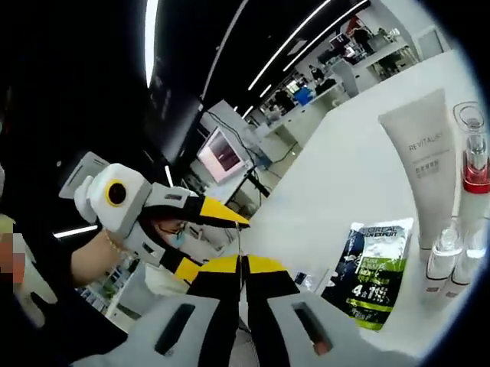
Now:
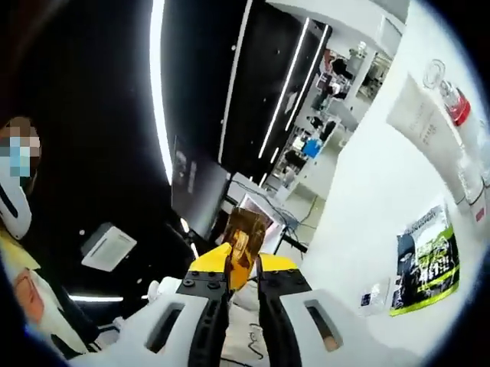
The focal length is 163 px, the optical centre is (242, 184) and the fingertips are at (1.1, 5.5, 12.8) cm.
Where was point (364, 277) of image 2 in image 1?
[306, 255]
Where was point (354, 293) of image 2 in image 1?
[292, 266]
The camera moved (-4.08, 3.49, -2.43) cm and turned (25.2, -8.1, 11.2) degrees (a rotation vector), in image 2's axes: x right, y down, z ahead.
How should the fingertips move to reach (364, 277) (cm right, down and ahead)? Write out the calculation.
Same point in image 1: (306, 255)
Lens distortion: too large to triangulate
Estimated depth: about 20.8 cm
Right of the camera: about 23.7 cm
Down from the camera: about 18.0 cm
Offset = (right, down, depth) - fingertips = (23.7, 18.0, 20.8) - (1.1, 5.5, 12.8) = (22.6, 12.5, 8.0) cm
Between the fingers? no
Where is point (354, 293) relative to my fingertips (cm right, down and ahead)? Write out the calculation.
Same point in image 1: (292, 266)
Lens distortion: too large to triangulate
Estimated depth: about 20.3 cm
Right of the camera: about 21.5 cm
Down from the camera: about 21.0 cm
Offset = (right, down, depth) - fingertips = (21.5, 21.0, 20.3) - (1.1, 5.5, 12.8) = (20.4, 15.5, 7.5) cm
Between the fingers? no
